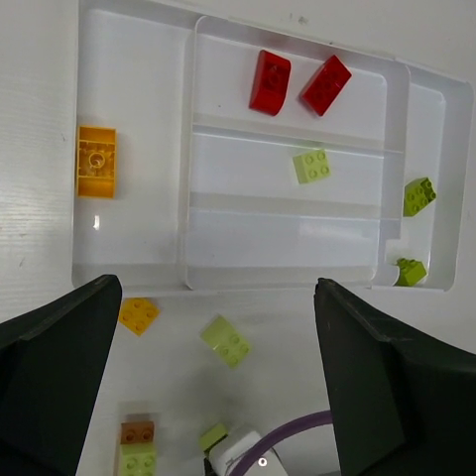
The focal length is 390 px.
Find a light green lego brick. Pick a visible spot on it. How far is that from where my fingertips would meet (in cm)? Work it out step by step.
Where the fingertips would meet: at (212, 285), depth: about 14.9 cm
Light green lego brick: at (139, 458), depth: about 35.5 cm
Forward = object depth - fingertip depth = 35.5 - 14.9 = 20.6 cm
Right of the fingertips: about -7.6 cm
Down from the fingertips: about 18.3 cm
Total distance = sqrt(forward^2 + right^2 + down^2) = sqrt(20.6^2 + (-7.6)^2 + 18.3^2) = 28.6 cm
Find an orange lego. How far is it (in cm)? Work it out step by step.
Location: (139, 311)
Edge pixels: (126, 326), (147, 299)
Size in the image = sqrt((147 - 126)^2 + (326 - 299)^2) = 34 px
True size: about 3.2 cm
Distance from the camera = focal length * true size / size in the image = 390 * 3.2 / 34 = 36.7 cm
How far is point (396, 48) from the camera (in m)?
0.487
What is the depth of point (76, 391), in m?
0.110
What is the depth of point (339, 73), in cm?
43.2
